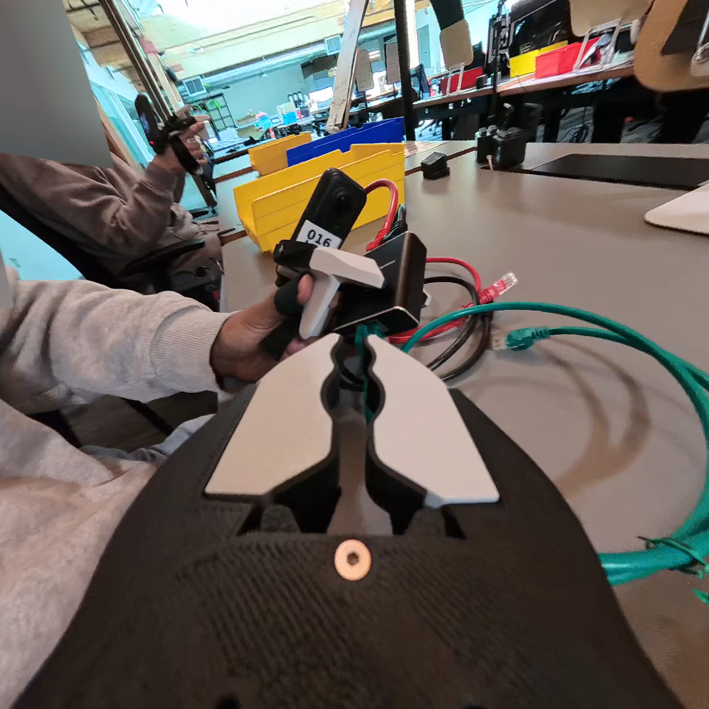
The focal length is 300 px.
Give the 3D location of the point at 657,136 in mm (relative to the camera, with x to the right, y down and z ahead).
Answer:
(1417, -1022, 1391)

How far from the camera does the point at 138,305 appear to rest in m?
0.30

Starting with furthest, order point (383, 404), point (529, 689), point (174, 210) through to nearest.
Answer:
point (174, 210) > point (383, 404) > point (529, 689)

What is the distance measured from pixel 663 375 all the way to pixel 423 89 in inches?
243.29

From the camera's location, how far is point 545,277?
305 millimetres

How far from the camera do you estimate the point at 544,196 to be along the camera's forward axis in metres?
0.46

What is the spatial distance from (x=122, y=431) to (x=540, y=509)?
1.78 m

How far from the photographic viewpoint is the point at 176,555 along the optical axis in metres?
0.05

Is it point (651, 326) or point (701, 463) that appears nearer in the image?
point (701, 463)

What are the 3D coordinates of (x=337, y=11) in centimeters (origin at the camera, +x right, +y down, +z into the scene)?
(-27.5, -561.6, 486.7)

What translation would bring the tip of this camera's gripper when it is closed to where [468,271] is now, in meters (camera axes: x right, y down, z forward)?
(0.135, -0.090, 0.204)

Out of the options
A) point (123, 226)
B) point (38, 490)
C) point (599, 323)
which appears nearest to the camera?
point (599, 323)

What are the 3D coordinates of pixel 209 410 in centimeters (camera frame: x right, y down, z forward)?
(-67.4, 25.8, 138.3)

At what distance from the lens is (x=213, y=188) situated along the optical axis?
2041mm

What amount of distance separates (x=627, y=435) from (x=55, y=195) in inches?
45.19

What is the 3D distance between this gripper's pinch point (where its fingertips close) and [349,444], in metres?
0.10

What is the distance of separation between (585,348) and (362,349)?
181 millimetres

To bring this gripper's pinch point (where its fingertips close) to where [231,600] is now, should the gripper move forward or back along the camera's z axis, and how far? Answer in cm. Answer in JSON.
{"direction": "back", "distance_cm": 10.0}

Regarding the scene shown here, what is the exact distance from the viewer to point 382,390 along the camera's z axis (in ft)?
0.31

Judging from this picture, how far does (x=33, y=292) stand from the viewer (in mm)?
307

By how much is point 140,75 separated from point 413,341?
6.47 m

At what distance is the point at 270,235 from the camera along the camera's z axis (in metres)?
0.48

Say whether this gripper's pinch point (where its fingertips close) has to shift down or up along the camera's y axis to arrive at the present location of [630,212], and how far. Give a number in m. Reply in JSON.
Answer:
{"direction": "up", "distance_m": 0.165}

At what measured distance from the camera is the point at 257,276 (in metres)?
0.49

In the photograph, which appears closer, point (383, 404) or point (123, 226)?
point (383, 404)

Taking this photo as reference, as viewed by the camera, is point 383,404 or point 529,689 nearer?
point 529,689

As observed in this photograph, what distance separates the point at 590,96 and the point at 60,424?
2.41 meters
